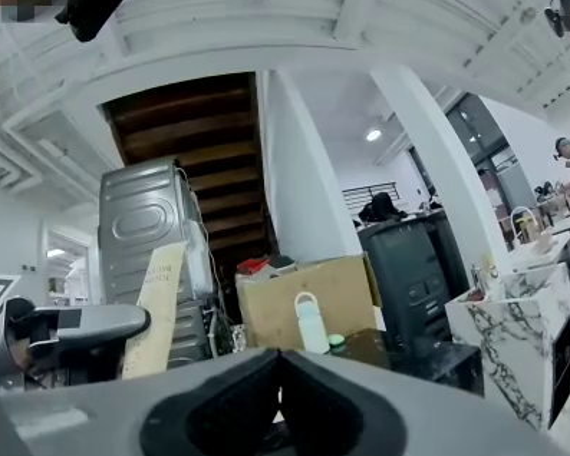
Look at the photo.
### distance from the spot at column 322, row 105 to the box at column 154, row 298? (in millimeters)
Approximately 5765 millimeters.

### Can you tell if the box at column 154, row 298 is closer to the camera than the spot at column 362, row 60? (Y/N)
Y

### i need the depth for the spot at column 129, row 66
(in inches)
The depth is 44.3 inches.

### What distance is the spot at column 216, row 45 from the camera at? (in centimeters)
It's about 123.9 centimeters away.

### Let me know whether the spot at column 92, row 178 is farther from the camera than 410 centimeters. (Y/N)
N

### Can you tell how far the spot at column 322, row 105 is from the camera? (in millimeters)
The spot at column 322, row 105 sits about 4954 millimeters away.

